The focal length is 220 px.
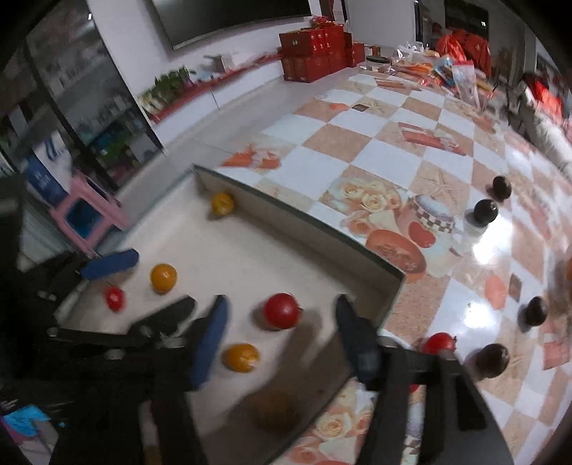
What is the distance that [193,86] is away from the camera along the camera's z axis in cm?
136.4

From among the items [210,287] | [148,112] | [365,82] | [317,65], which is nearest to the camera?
[210,287]

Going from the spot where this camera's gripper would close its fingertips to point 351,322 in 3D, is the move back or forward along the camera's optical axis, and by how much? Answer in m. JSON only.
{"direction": "back", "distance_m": 0.040}

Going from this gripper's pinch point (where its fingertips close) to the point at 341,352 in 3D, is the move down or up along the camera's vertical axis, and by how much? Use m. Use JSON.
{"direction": "down", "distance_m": 0.031}

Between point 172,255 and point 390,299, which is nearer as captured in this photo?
point 390,299

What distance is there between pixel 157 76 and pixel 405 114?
1.808 m

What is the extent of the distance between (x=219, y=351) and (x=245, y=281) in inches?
2.17

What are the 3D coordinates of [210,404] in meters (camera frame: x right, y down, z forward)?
(-0.048, 0.108, 0.114)

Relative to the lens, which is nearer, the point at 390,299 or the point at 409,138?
the point at 390,299

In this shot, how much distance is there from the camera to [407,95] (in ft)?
0.919

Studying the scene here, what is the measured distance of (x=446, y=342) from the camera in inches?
3.78

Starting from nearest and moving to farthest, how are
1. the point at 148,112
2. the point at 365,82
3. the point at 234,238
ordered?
1. the point at 234,238
2. the point at 365,82
3. the point at 148,112

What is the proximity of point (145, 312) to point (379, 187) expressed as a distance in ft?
0.787

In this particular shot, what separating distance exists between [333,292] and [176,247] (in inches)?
5.63

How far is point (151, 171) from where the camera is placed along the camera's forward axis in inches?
51.75

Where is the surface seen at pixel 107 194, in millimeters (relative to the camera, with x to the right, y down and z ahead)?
(-1141, -329, 1093)

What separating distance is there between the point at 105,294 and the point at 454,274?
0.984 feet

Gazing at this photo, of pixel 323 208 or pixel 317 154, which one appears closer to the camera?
pixel 323 208

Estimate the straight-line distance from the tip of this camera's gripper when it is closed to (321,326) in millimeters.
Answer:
31

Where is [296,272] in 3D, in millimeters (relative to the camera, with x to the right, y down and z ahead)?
(12, 20, 157)

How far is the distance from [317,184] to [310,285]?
100mm

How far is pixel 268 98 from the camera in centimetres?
155.7

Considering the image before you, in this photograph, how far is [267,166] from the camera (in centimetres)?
22.7

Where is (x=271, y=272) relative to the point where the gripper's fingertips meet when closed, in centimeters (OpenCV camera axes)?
(-0.8, -1.6, 3.1)

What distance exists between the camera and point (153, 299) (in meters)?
0.164

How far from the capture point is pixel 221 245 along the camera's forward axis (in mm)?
181

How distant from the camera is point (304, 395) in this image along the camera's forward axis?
11.2 cm
